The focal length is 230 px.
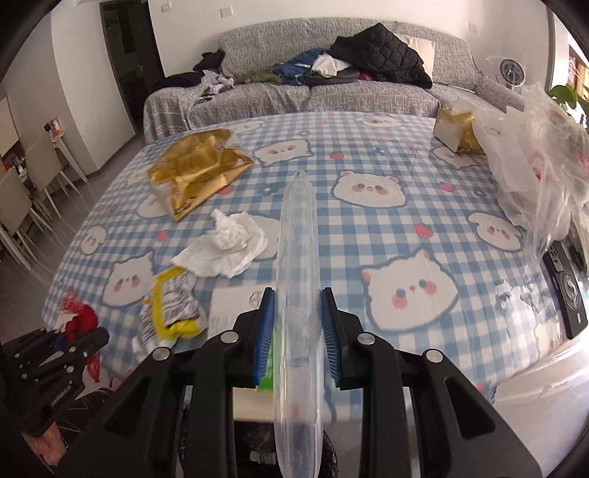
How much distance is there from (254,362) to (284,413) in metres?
0.037

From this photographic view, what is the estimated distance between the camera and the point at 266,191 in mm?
313

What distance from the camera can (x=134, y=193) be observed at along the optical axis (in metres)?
0.369

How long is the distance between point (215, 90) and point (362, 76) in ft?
2.712

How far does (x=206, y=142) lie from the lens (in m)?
0.315

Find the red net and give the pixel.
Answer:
[79,320]

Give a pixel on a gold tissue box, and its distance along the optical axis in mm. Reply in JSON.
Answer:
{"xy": [457, 129], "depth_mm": 330}

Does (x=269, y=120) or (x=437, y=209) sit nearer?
(x=437, y=209)

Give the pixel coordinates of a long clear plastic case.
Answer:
[297, 235]

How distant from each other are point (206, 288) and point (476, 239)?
12.93 inches

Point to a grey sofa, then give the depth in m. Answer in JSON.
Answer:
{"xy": [331, 92], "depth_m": 0.859}

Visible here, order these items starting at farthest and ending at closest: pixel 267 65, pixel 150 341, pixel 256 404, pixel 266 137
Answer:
pixel 267 65
pixel 266 137
pixel 150 341
pixel 256 404

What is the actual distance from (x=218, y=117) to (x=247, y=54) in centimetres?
68.2

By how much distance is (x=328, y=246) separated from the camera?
0.242 metres

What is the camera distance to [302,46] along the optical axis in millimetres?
1089

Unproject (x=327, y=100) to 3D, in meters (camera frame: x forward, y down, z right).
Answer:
(0.870, -0.619, 0.121)

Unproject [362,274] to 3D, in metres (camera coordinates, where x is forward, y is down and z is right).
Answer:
(0.216, 0.034, 0.061)

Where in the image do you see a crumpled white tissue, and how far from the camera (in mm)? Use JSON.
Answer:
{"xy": [228, 246], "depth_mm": 228}

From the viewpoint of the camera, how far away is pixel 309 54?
0.961 metres

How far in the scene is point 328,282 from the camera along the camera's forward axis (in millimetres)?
214

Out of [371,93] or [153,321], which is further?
[371,93]

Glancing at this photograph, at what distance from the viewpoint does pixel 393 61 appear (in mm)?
861
